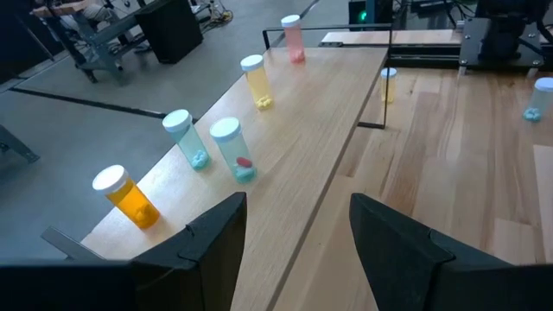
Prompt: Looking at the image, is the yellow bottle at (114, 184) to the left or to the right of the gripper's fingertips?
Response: left

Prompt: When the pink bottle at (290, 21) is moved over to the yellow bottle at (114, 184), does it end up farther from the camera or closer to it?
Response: closer

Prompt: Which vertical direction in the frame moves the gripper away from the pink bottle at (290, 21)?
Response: down

